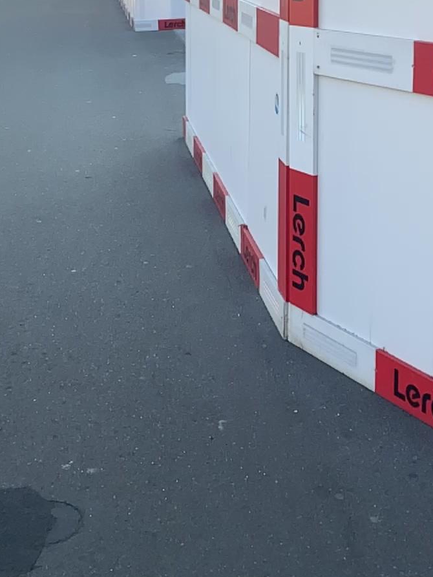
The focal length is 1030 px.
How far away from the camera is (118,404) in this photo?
3.27 meters

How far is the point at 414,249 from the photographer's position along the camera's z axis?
3030mm

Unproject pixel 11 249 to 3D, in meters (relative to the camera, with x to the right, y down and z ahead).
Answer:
(-0.94, -0.18, 4.75)

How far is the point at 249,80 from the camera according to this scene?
425 cm

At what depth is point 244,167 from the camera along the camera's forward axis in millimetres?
4402

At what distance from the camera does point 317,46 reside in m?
3.31

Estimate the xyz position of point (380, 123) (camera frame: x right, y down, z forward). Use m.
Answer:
(0.50, -0.50, 3.06)

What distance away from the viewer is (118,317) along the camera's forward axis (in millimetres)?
3947

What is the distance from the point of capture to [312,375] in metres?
3.43

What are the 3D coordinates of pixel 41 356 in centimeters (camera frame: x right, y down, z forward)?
(-61, 23, 363)

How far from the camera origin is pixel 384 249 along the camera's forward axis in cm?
315

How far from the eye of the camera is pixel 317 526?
2637mm
